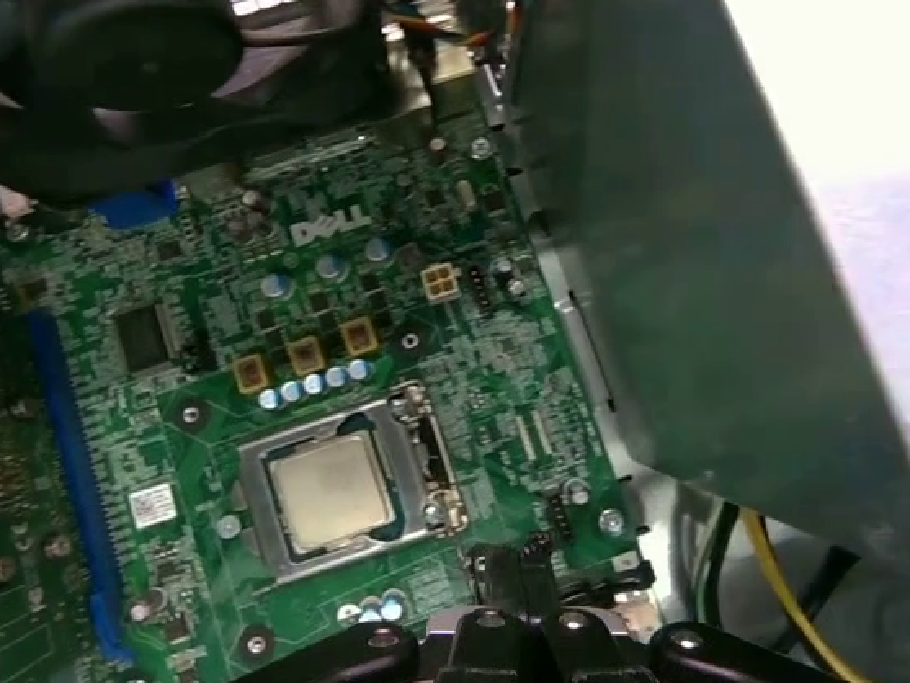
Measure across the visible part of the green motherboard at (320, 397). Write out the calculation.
True size ≈ 16.1 cm
Edges: (88, 462), (562, 330)
Apparent size = √((562 - 88)² + (462 - 330)²) = 492 px
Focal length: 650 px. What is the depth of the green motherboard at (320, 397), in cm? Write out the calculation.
Depth = focal length · true size / apparent size = 650 · 16.1 / 492 = 21.3 cm
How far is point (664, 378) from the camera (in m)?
0.158
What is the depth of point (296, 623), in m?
0.204
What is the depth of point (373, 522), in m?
0.203
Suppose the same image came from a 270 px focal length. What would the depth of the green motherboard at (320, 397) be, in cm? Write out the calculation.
Depth = focal length · true size / apparent size = 270 · 16.1 / 492 = 8.8 cm
